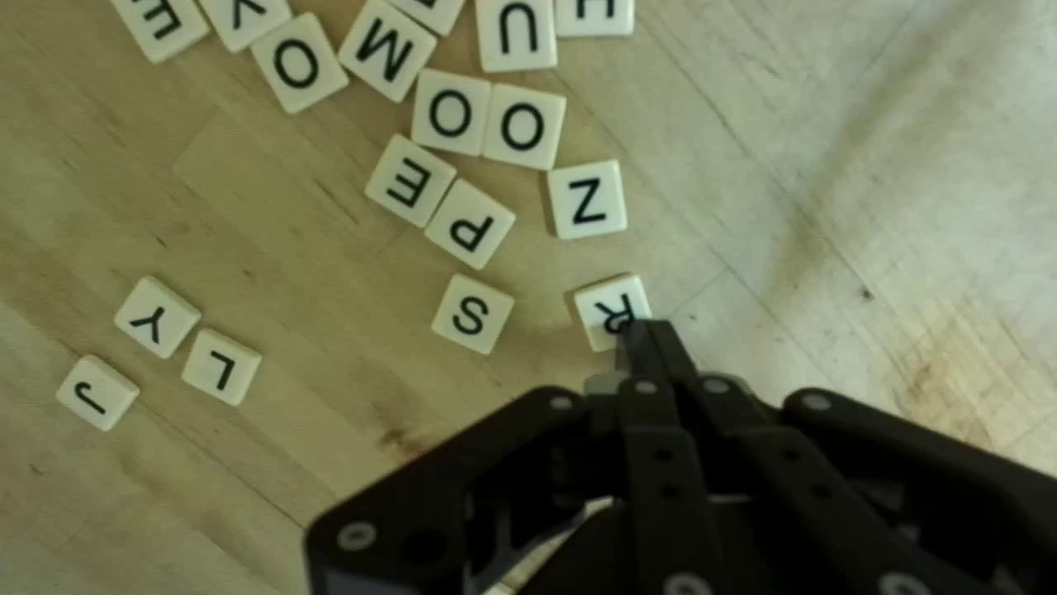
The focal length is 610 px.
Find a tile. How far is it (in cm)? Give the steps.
Pixel: (155, 319)
Edge pixels: (128, 296), (184, 337)
Size in the image = sqrt((184 - 128)^2 + (337 - 296)^2) = 69 px
Actual size ≈ 1.9 cm
Distance from the camera = focal length * actual size / size in the image = 610 * 1.9 / 69 = 16.8 cm
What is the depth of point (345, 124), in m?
0.160
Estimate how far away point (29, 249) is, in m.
0.176
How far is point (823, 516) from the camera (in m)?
0.082
